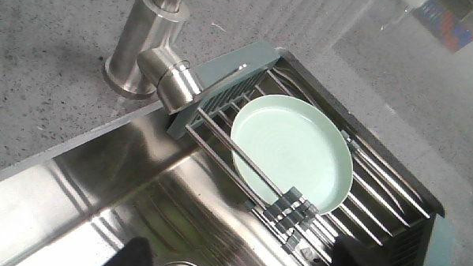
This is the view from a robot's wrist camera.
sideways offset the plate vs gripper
My estimate is 7.4cm to the right.

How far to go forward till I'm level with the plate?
The plate is 41.0cm ahead.

